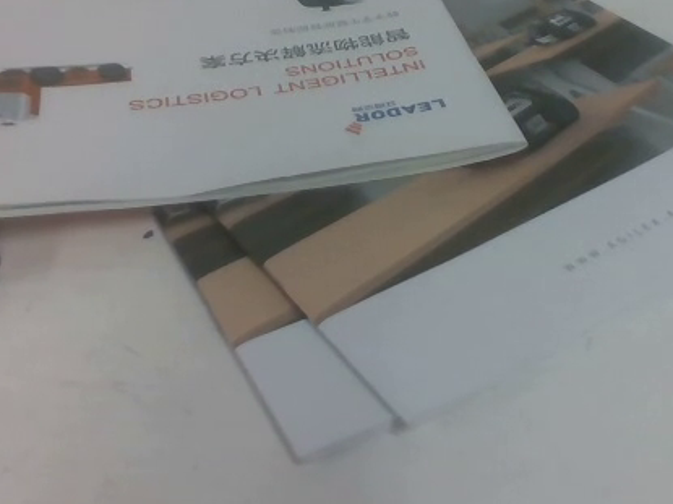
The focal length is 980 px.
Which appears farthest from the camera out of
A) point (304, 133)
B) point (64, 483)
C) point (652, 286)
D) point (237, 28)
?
point (237, 28)

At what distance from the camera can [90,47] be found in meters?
0.437

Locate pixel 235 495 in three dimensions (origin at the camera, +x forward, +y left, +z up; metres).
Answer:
(0.263, 0.026, -0.064)

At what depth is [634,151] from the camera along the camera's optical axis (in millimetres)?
362

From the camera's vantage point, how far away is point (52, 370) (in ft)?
0.987

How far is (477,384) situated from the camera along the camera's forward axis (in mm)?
284

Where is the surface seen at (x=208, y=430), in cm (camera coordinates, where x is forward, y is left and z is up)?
(28.0, 3.6, -5.0)

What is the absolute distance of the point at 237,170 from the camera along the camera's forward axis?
36.0cm

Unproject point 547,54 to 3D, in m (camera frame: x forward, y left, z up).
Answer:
(0.417, -0.091, 0.086)

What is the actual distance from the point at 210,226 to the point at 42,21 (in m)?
0.173

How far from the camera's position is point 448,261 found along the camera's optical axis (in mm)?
323

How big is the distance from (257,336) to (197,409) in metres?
0.031

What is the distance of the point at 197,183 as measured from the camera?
35.4 cm

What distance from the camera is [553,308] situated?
304 mm

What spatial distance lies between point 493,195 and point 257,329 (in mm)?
101

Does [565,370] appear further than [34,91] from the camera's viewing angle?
No

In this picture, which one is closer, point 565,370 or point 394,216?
point 565,370

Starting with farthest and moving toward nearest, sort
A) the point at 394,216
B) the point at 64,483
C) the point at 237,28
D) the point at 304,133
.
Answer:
the point at 237,28
the point at 304,133
the point at 394,216
the point at 64,483

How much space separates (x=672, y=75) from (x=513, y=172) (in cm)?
9.6

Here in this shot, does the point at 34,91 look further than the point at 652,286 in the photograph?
Yes

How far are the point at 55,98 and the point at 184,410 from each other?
174mm

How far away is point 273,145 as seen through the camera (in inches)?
14.67

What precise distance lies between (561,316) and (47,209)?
17.6 cm
